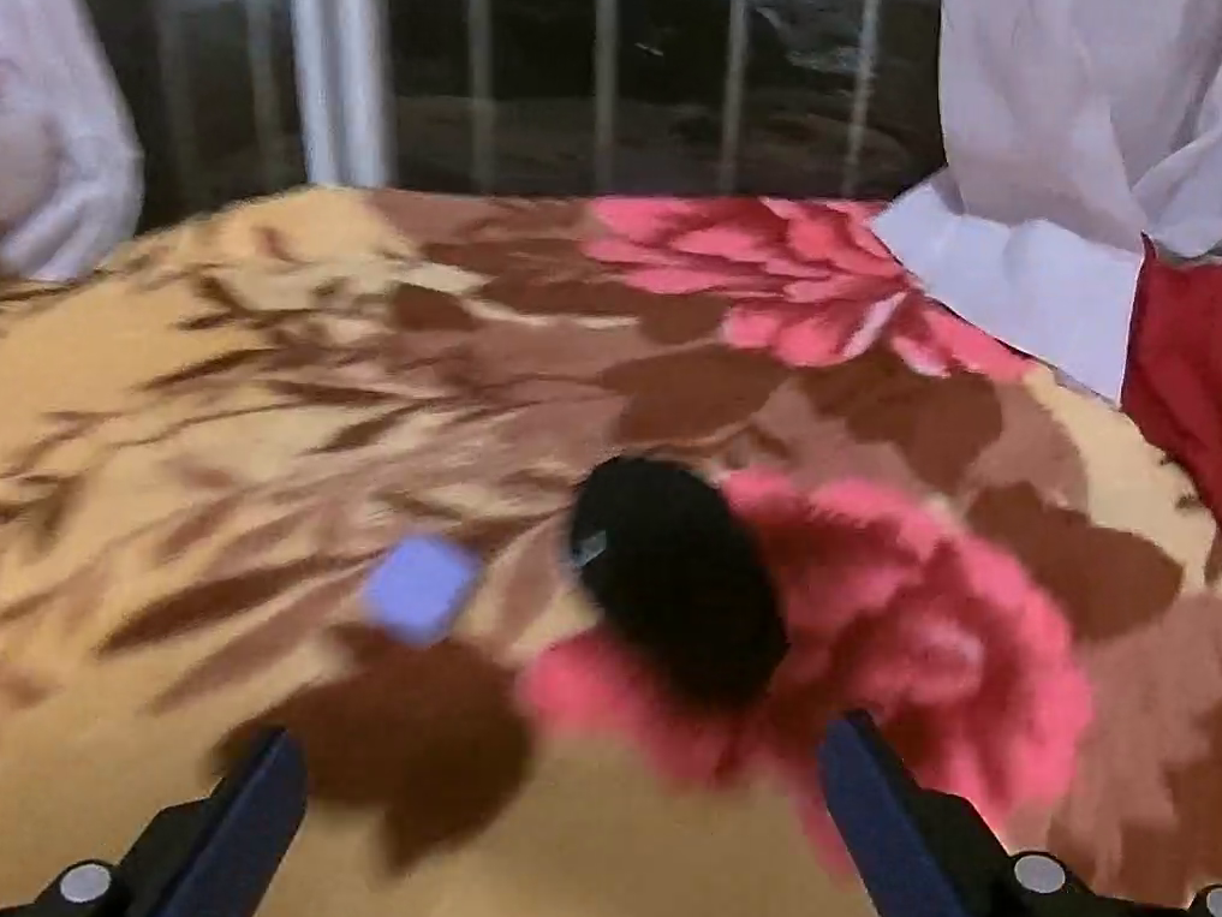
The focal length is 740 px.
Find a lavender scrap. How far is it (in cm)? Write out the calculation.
Pixel: (423, 591)
Endpoints: (390, 636), (446, 539)
Apparent span = √((446 − 390)² + (636 − 539)²) = 112 px
Physical span ≈ 3.9 cm
Distance = focal length × physical span / apparent span = 740 × 3.9 / 112 = 25.8 cm
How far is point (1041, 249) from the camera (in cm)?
36.3
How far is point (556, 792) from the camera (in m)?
0.210
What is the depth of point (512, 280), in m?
0.439
